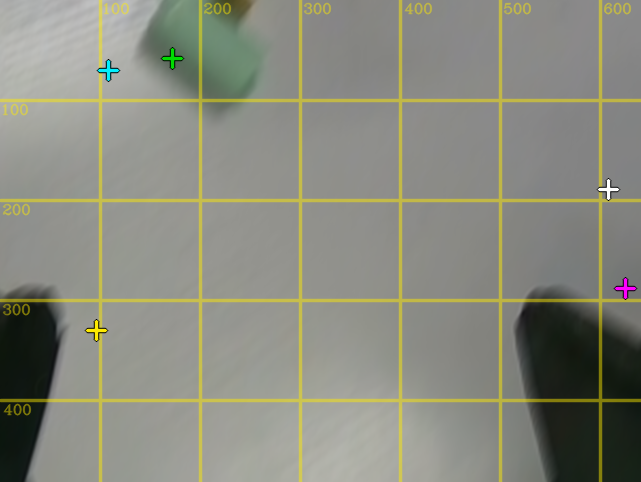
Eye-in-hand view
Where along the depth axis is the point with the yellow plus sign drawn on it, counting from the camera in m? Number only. 0.283
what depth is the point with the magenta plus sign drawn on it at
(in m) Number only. 0.379
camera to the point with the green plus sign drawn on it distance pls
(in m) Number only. 0.303
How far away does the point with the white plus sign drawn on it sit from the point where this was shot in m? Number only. 0.380
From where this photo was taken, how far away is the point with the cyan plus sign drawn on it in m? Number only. 0.293
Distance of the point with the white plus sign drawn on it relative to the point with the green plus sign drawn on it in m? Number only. 0.207
